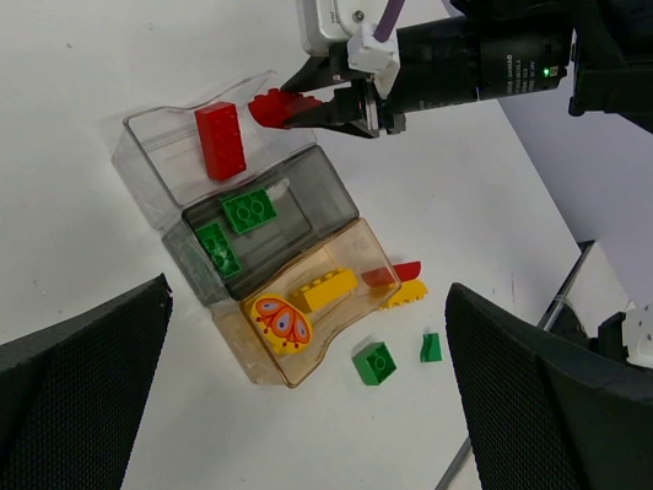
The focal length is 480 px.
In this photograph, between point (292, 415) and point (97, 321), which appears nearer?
point (97, 321)

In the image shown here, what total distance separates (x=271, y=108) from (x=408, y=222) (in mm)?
271

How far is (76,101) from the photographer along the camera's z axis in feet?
1.298

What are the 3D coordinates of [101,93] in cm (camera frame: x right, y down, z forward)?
(-19.5, -13.1, 40.9)

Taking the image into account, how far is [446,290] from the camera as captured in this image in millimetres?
606

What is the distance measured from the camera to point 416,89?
1.008ft

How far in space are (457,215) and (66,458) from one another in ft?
2.018

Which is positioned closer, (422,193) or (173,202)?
(173,202)

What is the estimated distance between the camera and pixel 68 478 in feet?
0.307

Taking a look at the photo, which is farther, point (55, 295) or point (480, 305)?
point (55, 295)

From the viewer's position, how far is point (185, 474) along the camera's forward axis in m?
0.374

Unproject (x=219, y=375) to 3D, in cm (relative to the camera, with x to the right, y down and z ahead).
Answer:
(-9.1, 11.0, 40.9)

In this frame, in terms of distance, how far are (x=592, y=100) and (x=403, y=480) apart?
0.398 m

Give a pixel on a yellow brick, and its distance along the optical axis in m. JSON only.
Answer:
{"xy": [323, 291], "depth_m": 0.452}

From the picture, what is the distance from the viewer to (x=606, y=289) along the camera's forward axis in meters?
0.845

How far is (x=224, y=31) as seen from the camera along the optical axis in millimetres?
504

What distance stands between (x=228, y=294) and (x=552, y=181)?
2.320ft

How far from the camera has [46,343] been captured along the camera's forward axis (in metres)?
0.093
